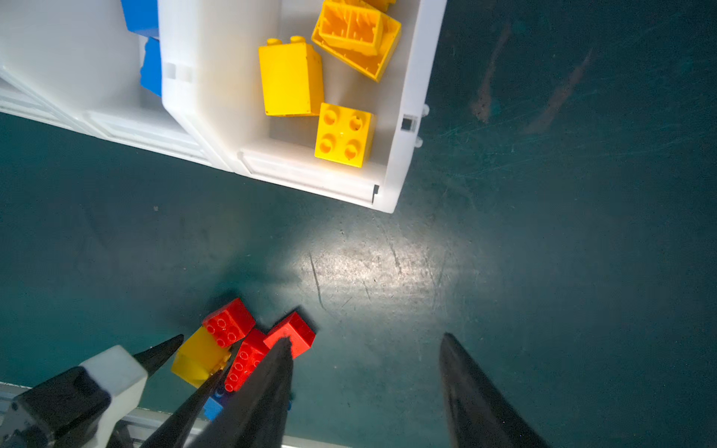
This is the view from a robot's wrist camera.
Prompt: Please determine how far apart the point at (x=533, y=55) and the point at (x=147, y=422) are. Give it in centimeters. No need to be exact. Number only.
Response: 55

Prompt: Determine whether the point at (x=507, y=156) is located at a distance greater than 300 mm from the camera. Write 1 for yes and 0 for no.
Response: 0

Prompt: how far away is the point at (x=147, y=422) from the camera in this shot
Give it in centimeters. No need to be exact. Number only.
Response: 33

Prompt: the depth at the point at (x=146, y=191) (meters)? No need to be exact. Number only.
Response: 0.24

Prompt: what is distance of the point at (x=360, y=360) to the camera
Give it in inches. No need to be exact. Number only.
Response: 10

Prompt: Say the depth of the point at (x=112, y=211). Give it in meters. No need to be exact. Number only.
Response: 0.26

